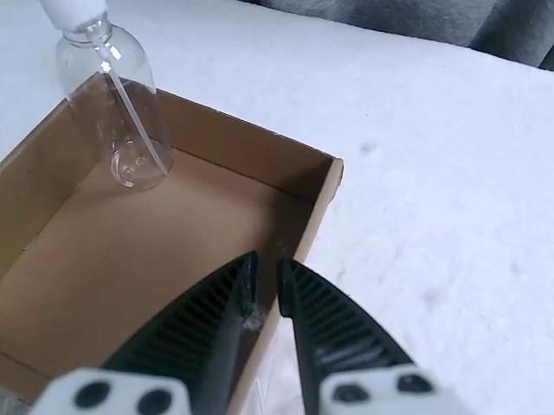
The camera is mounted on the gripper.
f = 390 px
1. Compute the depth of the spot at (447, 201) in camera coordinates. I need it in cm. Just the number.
29.2
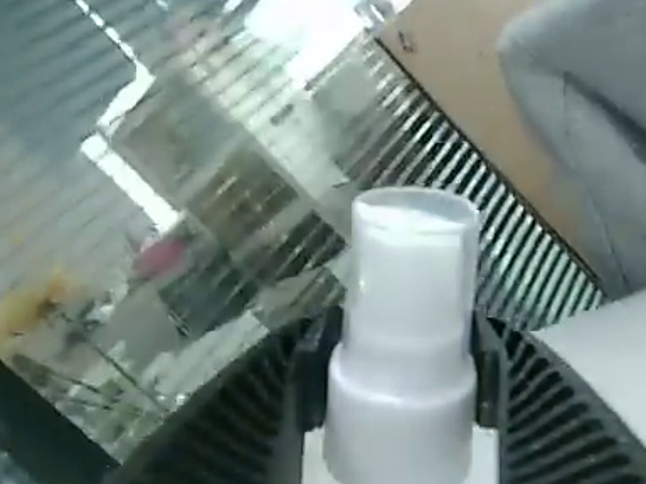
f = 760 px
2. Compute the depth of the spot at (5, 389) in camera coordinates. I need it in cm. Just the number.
71.2
